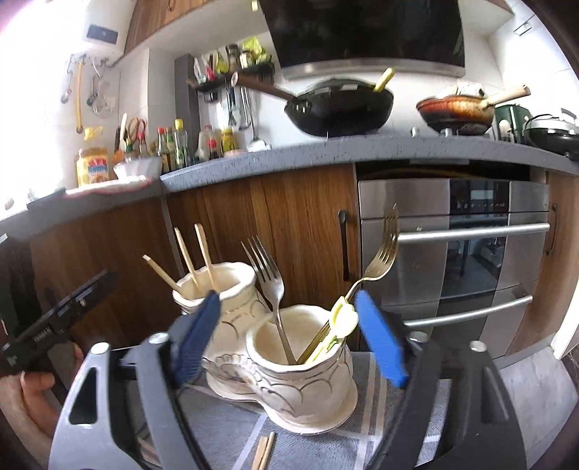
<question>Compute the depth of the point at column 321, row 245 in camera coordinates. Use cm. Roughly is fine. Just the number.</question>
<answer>46</answer>
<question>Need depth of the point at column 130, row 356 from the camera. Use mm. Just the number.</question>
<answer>62</answer>
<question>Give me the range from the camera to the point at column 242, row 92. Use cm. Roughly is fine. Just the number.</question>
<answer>86</answer>
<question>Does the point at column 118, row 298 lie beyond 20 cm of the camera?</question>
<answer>Yes</answer>
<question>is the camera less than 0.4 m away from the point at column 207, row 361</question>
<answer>Yes</answer>
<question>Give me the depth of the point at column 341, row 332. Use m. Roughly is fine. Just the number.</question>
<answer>0.14</answer>
